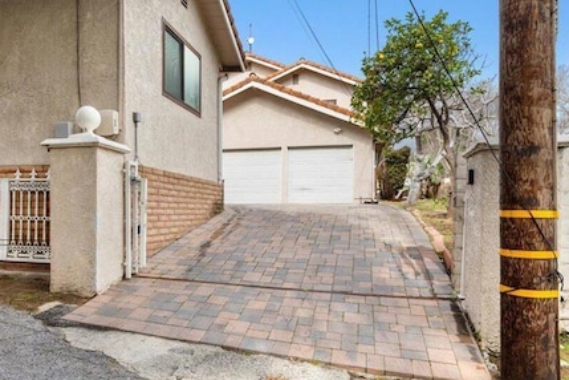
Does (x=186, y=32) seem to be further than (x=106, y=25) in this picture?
Yes

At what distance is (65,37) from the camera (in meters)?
6.30

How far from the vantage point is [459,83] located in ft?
38.3

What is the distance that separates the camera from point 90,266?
5014 millimetres

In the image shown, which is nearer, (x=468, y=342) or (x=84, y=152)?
(x=468, y=342)

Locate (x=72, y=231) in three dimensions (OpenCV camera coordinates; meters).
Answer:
(-2.75, 0.54, 5.07)

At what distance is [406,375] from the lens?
361cm

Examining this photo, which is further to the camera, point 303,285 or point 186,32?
point 186,32

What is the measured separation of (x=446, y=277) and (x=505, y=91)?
3.14 m

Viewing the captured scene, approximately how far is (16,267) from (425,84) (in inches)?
413

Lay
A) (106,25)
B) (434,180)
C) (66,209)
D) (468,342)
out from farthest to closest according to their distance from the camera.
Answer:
(434,180), (106,25), (66,209), (468,342)

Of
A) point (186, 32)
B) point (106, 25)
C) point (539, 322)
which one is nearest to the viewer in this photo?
point (539, 322)

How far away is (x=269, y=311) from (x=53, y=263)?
2.89 meters

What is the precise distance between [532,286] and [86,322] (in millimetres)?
4218

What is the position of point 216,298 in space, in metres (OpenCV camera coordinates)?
(-0.86, 1.36, 5.10)

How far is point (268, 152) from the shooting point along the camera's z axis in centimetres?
1643

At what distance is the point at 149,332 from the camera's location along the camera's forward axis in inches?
163

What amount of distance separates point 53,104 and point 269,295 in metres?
4.50

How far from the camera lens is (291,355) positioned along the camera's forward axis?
382cm

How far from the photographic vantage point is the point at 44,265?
601 centimetres

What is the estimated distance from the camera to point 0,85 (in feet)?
21.1

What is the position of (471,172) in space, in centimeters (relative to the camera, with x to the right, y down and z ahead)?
(205, -18, 495)

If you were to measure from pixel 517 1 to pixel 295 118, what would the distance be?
42.5ft
